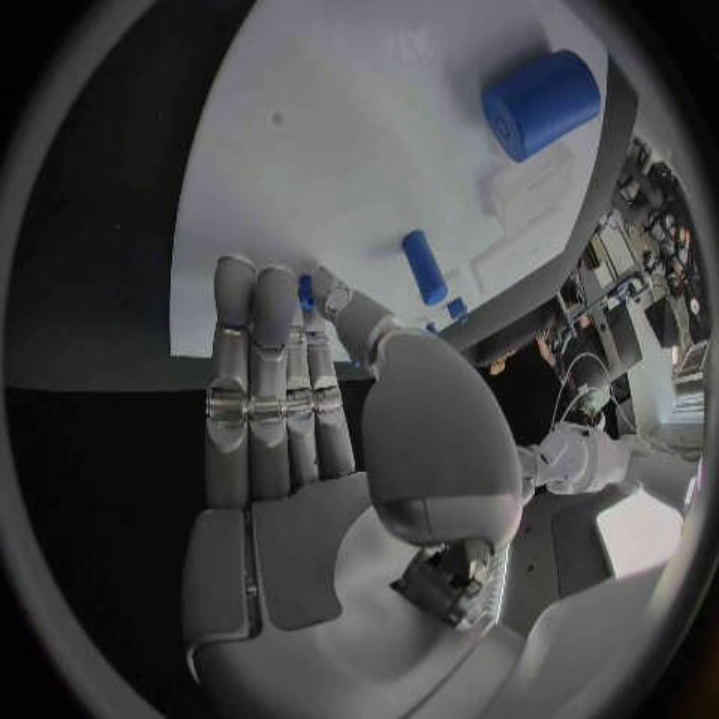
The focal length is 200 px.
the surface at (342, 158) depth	7 centimetres
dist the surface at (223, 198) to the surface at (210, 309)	8 centimetres
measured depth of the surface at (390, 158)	8 centimetres
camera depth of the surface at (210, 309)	12 centimetres
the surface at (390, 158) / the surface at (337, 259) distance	6 centimetres
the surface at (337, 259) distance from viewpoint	13 centimetres
